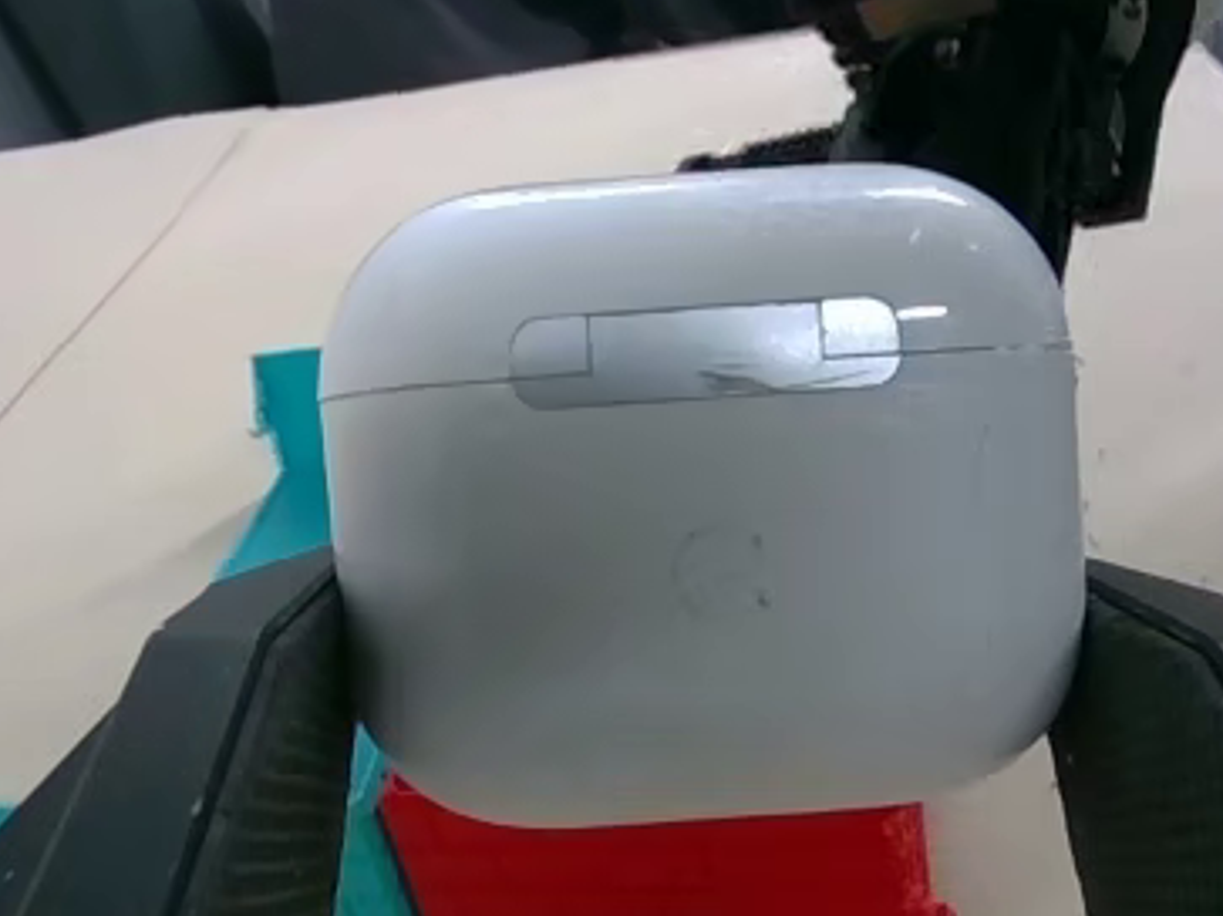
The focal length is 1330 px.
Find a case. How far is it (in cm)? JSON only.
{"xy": [715, 486], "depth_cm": 8.6}
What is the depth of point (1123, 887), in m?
0.088
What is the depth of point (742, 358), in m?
0.085
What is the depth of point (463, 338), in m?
0.087
